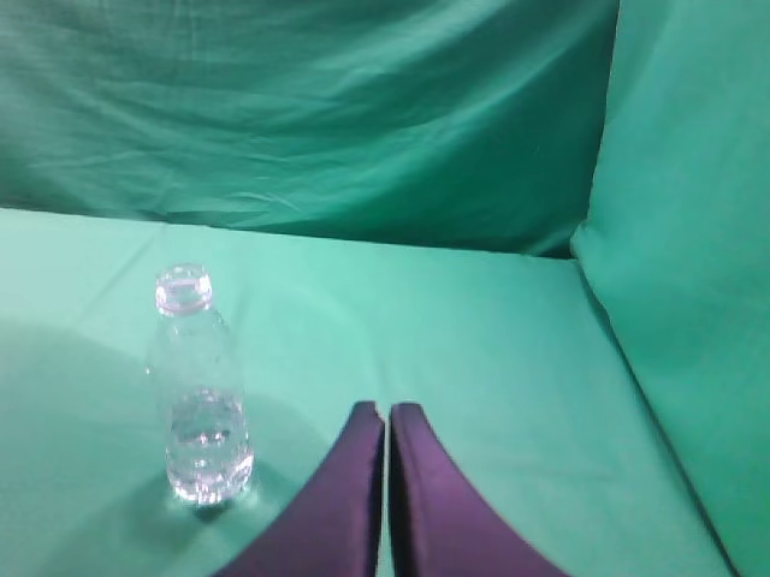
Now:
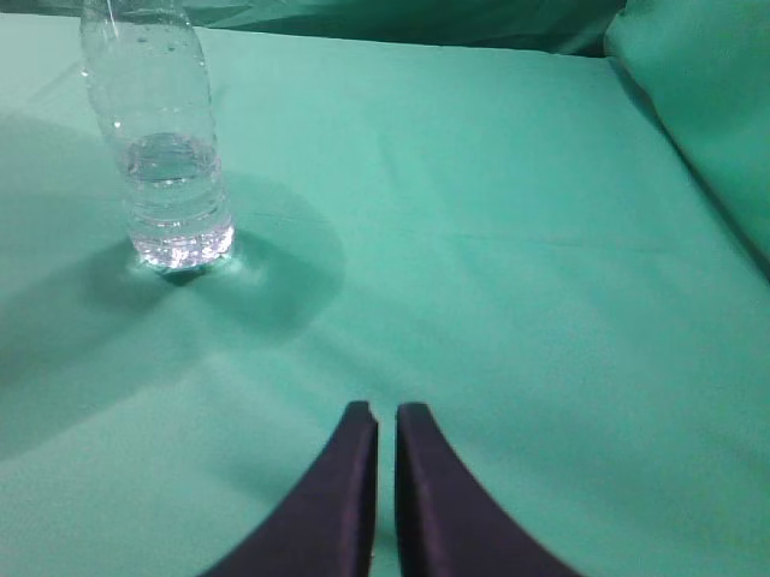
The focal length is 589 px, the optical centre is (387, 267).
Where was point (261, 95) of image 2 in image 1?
[276, 306]
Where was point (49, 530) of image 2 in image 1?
out of view
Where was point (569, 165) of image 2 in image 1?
[536, 384]
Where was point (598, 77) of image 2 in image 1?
[564, 282]
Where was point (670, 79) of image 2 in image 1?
[619, 307]
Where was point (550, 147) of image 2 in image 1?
[521, 363]
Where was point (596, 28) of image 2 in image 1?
[562, 232]
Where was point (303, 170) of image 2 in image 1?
[311, 390]
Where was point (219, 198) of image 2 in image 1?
[243, 445]
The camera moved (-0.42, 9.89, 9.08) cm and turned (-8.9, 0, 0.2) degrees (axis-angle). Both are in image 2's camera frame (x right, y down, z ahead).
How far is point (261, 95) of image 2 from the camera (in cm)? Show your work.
Match in image 1: (276, 306)
Lens distortion: small
Without the rotation = (276, 306) rotated by (8.9, 0, -0.2) degrees = (276, 215)
Shift in y = 215 − 95 = 120 px
Pixels from centre = 215 − 267 = -52 px
Depth = (focal length × move down − pixels from centre × move ahead) / shift = (589 × 9.89 − (-52) × 9.08) / 120 = (5825.21 − (-472.16)) / 120 = 6297.37 / 120 = 52.5 cm
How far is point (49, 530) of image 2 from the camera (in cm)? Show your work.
Match in image 1: out of view, so can't triangulate
Depth ≈ 22.8 cm
